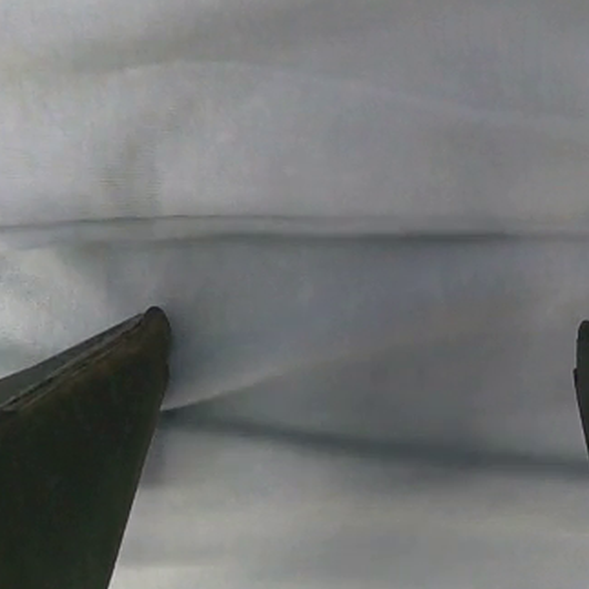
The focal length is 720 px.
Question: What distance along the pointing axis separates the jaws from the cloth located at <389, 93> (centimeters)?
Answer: 3.4 cm.

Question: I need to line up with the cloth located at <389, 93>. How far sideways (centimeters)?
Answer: Right: 0.4 cm.

